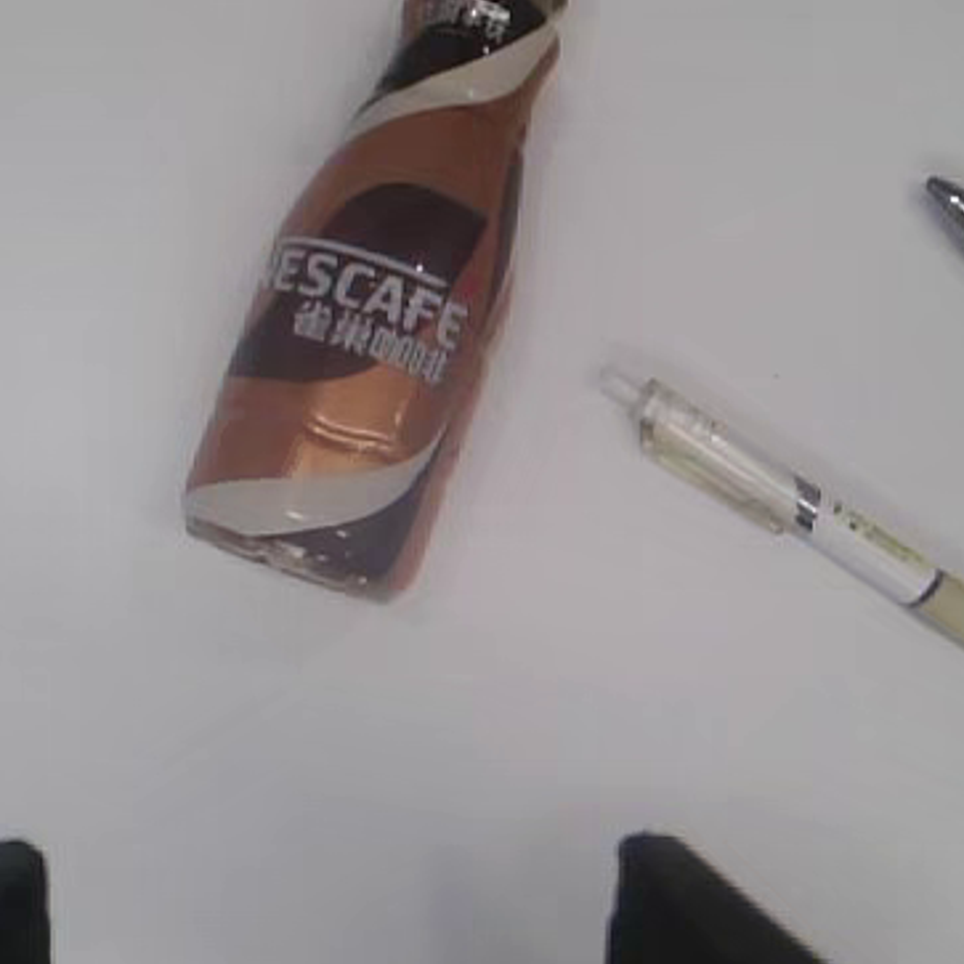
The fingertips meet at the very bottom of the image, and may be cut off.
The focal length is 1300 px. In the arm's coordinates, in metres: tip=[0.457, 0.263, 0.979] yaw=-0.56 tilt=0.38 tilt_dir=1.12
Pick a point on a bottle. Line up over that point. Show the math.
Bottle: at (370, 327)
Going straight down, the gripper lands at: (353, 711)
Offset right in the image ≈ 0.004 m
Offset up in the image ≈ 0.090 m
Image right, in the arm's axes = (cos(yaw), sin(yaw)) = (cos(-0.56), sin(-0.56)) = (0.847, -0.531)
Image up, in the arm's axes = (-sin(yaw), cos(yaw)) = (0.531, 0.847)
Move = offset right · image right + offset up · image up = 0.004 · (0.847, -0.531) + 0.090 · (0.531, 0.847) = (0.051, 0.074) m
Goal = tip + move = (0.457, 0.263) + (0.051, 0.074) = (0.508, 0.337) m
Distance to move = √(0.051² + 0.074²) = 0.090 m
Lined up before moving (within 0.02 m)? 0.090 ≥ 0.02, so no
